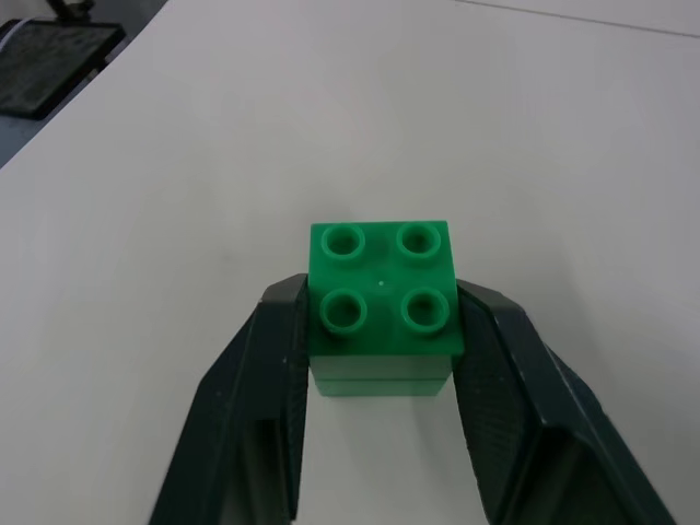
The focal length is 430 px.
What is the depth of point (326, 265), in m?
0.094
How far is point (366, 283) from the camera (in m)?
0.091
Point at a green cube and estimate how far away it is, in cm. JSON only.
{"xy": [385, 333], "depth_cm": 8.6}
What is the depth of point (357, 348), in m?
0.086
